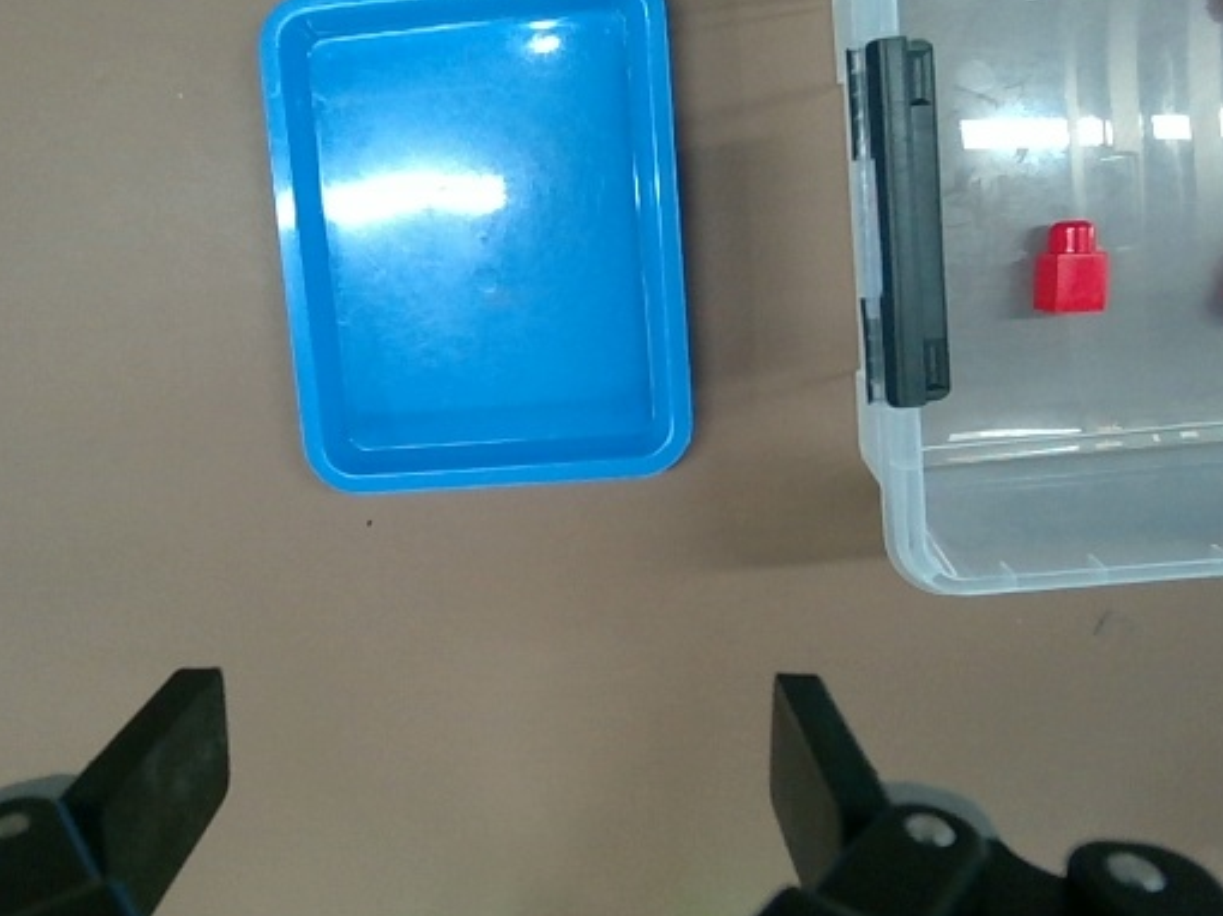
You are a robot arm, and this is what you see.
- How long is the red block, measured along its longest visible side? Answer in m. Just the number.
= 0.059
- For this image, determine the depth of the blue tray. Answer in m. Just the number.
= 0.633
- How far is the red block near [1070, 267] located from the blue tray near [480, 224]? Answer in m. Just the number.
= 0.378
- What depth would a depth sensor at the camera report for the red block? Answer in m. Just the number.
= 0.575
